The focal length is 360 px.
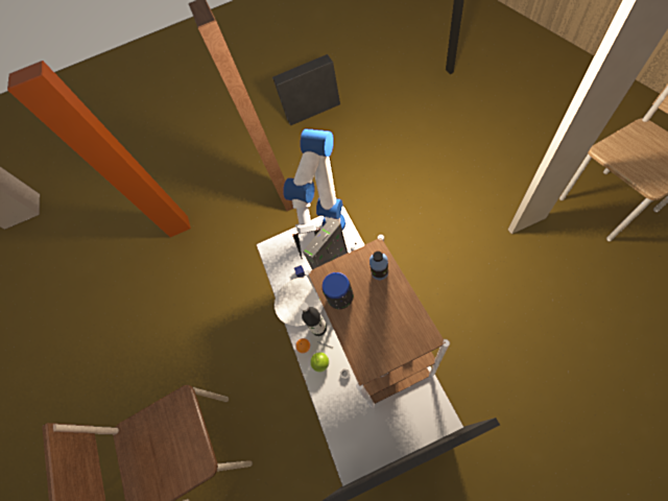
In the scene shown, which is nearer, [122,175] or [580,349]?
[580,349]

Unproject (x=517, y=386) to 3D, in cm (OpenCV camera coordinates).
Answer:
(99.4, 73.9, 196.0)

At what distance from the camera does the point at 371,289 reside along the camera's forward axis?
1123mm

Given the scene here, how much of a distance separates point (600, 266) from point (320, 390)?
1.865m

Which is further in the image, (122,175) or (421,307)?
(122,175)

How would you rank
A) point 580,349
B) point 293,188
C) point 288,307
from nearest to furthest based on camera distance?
point 293,188 → point 288,307 → point 580,349

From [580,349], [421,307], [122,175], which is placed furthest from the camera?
[122,175]

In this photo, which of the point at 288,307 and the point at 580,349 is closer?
the point at 288,307

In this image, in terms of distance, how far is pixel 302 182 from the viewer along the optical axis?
150.2 centimetres

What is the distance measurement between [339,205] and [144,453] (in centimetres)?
146.8

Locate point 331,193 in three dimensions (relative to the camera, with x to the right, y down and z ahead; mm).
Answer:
(-12, -261, 1659)

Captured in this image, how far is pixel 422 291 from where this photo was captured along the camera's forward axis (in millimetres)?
2296

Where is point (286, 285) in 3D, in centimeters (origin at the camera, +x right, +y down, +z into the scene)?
(-23.2, 17.1, 176.9)

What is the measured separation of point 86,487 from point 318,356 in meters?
1.034

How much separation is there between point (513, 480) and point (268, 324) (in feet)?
5.149

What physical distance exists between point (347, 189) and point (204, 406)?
1765mm

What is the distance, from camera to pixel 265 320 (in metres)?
2.372

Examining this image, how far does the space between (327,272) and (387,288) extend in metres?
0.202

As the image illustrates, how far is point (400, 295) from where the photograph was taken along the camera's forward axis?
3.603 feet

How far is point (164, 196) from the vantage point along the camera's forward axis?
2553 millimetres

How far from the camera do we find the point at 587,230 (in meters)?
2.313

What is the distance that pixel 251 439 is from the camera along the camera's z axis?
204.7 centimetres

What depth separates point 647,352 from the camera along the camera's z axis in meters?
1.938
